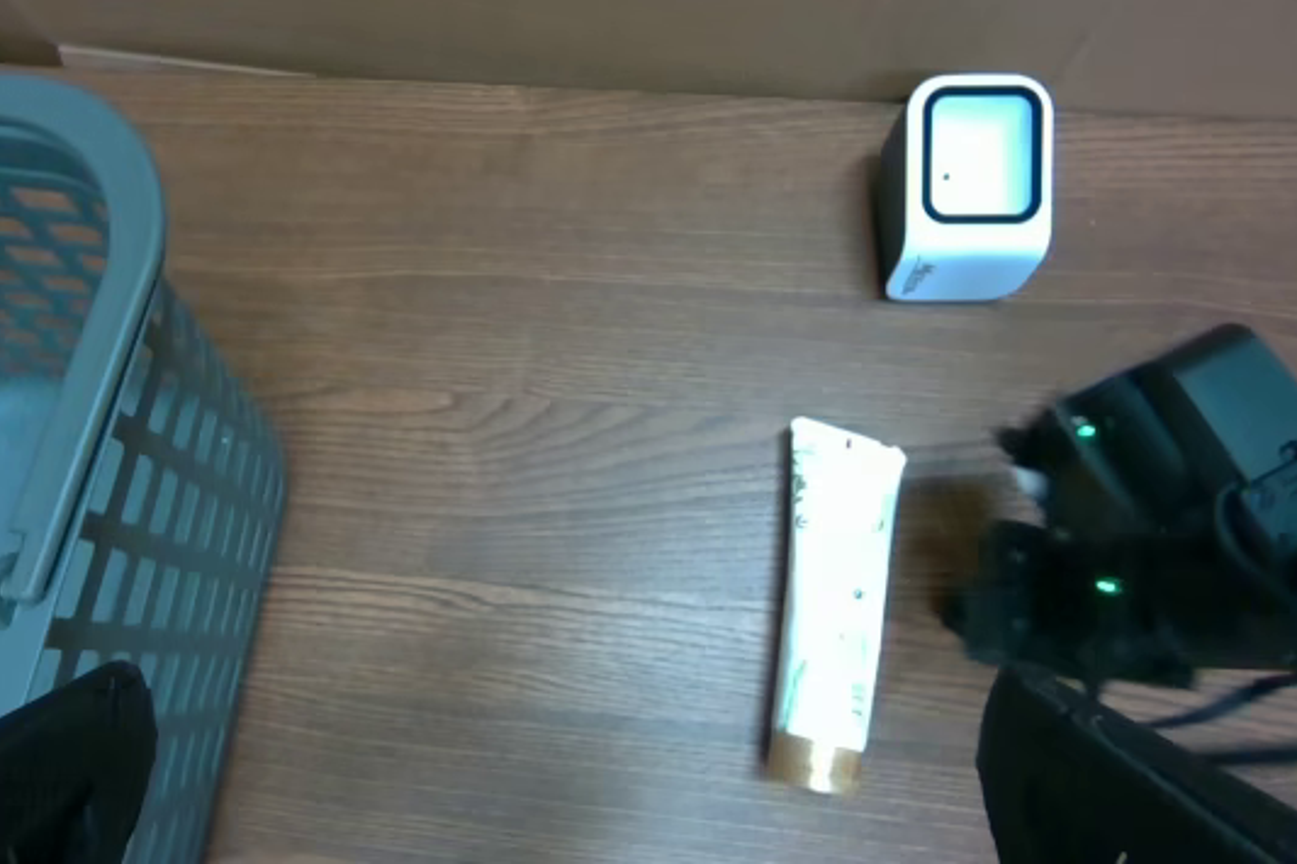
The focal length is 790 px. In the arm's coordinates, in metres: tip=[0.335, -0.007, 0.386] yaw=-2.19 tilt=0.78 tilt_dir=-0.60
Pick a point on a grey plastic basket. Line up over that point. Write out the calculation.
Grey plastic basket: at (40, 514)
Where the gripper would land: (557, 698)
Error right in the picture ≈ -0.153 m
Error up in the picture ≈ 0.049 m
Picture right, in the arm's axes = (cos(yaw), sin(yaw)) = (cos(-2.19), sin(-2.19)) = (-0.580, -0.814)
Picture up, in the arm's axes = (-sin(yaw), cos(yaw)) = (0.814, -0.580)
Move = error right × picture right + error up × picture up = -0.153 × (-0.580, -0.814) + 0.049 × (0.814, -0.580) = (0.129, 0.096) m
Target = tip + move = (0.335, -0.007) + (0.129, 0.096) = (0.464, 0.089) m
Length of the move = √(0.129² + 0.096²) = 0.161 m
Lined up before moving (within 0.02 m)? 0.161 ≥ 0.02, so no
